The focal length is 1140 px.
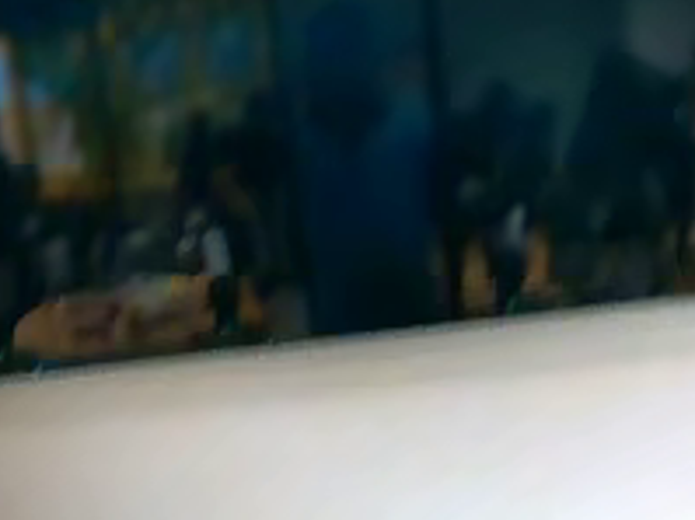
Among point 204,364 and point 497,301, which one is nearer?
point 204,364

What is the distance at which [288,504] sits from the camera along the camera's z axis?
984 mm

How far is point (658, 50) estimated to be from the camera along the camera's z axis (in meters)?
1.042

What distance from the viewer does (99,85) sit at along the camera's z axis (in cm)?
100.0

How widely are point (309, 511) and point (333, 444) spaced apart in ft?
0.209

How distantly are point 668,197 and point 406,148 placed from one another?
0.739 ft

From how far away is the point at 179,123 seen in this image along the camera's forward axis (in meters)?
1.010

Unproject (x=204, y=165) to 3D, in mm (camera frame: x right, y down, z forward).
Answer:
(-130, -83, 1015)

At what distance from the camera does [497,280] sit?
3.419ft

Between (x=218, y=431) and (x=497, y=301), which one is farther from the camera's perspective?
(x=497, y=301)

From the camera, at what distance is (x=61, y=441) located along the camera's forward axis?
0.962m

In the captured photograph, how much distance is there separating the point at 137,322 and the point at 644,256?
17.49 inches

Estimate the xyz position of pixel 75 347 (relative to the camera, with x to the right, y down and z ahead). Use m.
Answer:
(-0.250, 0.080, 1.016)

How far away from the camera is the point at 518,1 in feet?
3.377

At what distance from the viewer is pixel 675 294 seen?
3.450 feet

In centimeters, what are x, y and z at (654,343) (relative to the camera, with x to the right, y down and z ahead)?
(24.4, 7.1, 99.1)

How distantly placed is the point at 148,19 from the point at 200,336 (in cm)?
28.5

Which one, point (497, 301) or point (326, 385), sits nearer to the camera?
point (326, 385)

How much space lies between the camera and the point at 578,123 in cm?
104.1

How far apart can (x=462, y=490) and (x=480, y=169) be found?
0.278 meters

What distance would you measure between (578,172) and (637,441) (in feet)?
0.768
